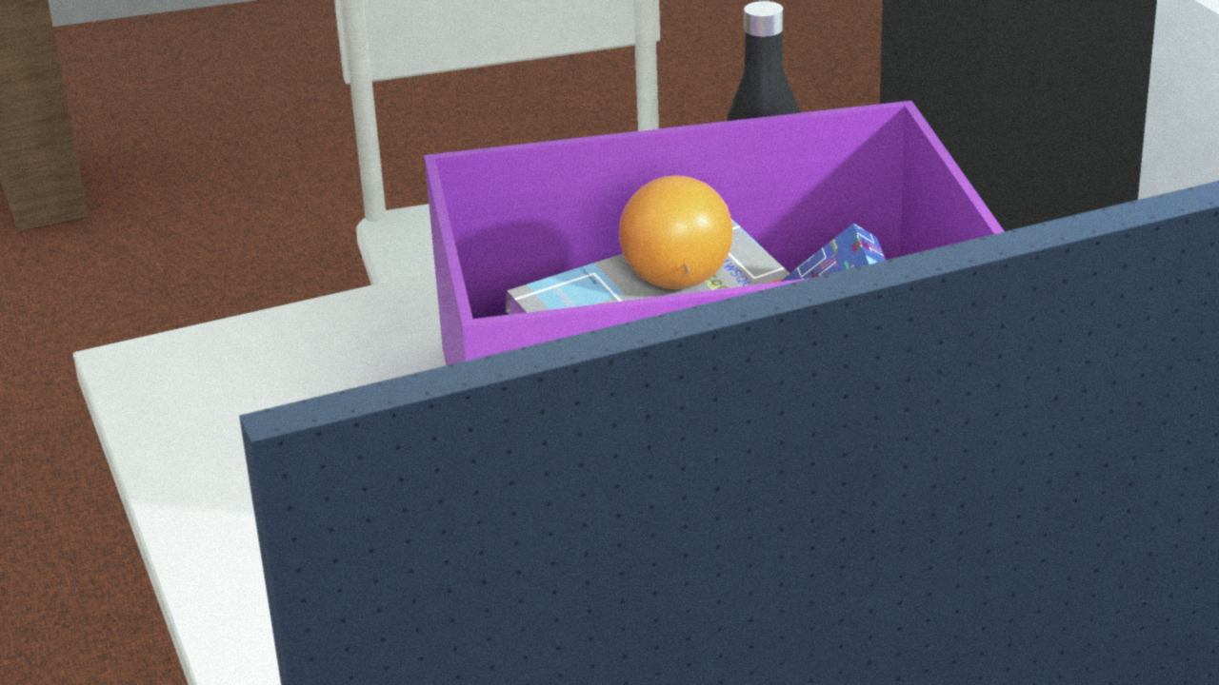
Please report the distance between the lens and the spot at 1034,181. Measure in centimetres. 353 cm
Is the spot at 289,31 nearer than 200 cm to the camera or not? no
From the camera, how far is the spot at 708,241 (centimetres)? 154 cm
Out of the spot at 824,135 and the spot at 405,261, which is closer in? the spot at 824,135
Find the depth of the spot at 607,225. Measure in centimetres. 167 cm
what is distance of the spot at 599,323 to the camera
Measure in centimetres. 142 cm
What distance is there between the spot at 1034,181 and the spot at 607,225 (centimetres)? 199 cm
